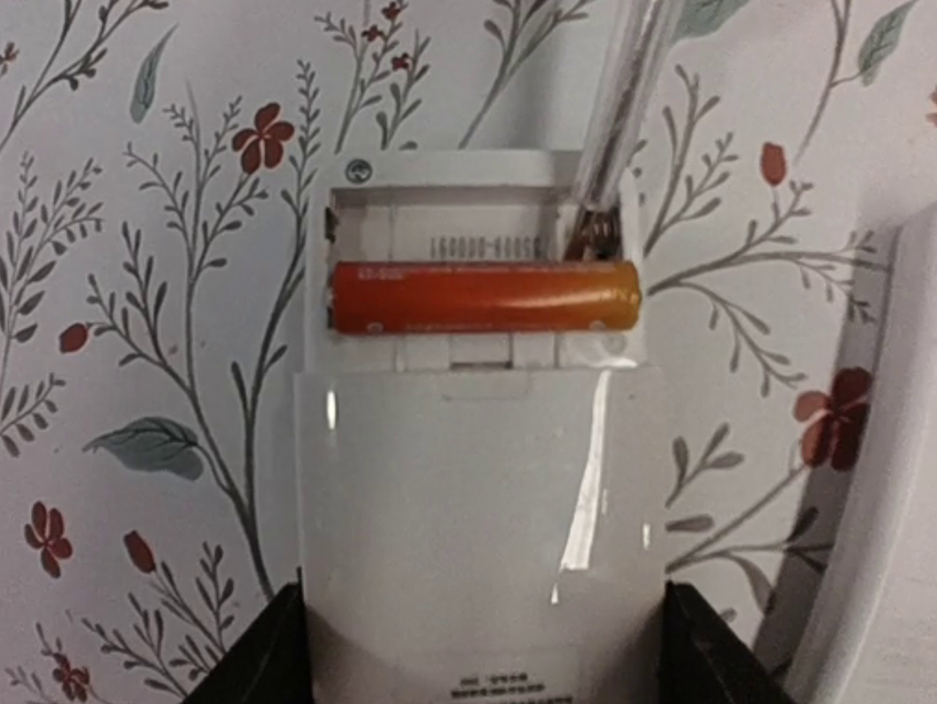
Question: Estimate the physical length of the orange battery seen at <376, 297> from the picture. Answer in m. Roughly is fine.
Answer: 0.05

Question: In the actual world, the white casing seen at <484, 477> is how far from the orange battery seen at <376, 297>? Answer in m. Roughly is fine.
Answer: 0.03

